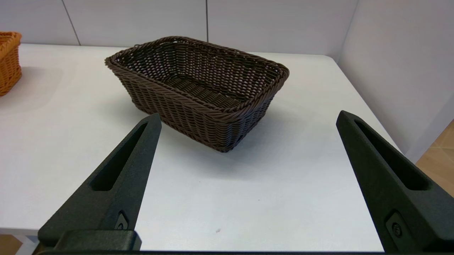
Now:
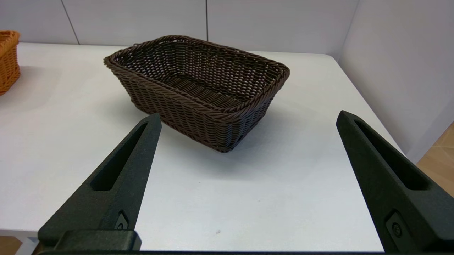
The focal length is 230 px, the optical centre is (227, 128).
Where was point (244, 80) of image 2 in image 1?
[244, 81]
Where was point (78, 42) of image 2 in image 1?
[79, 43]
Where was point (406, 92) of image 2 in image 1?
[405, 93]
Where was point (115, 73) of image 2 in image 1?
[116, 74]
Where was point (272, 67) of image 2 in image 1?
[272, 67]
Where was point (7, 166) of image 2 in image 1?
[9, 166]
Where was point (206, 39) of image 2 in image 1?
[206, 40]
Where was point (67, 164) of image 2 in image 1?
[68, 164]
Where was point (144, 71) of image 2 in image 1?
[144, 71]
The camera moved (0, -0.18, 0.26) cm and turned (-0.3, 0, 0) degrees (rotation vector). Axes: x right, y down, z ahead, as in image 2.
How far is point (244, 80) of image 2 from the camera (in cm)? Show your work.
Match in image 1: (244, 81)
Lens distortion: small
Corrected for the turn = (244, 81) rotated by (0.3, 0, 0) degrees = (244, 80)
Shift in x = 244 - 244 = 0 px, too small to triangulate
Depth by eye ≈ 46.0 cm
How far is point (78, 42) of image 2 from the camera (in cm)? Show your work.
Match in image 1: (79, 43)
Lens distortion: small
Corrected for the turn = (79, 43) rotated by (0.3, 0, 0) degrees = (79, 42)
Shift in x = 79 - 78 = 1 px, too small to triangulate
Depth by eye ≈ 72.5 cm
